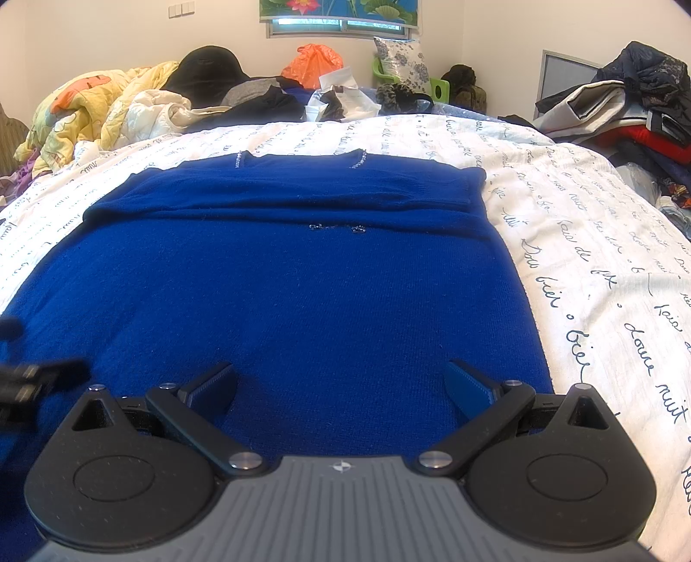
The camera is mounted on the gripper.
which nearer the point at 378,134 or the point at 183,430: the point at 183,430
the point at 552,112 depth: 117.6 cm
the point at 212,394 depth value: 10.4 cm
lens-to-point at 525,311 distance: 16.6 cm
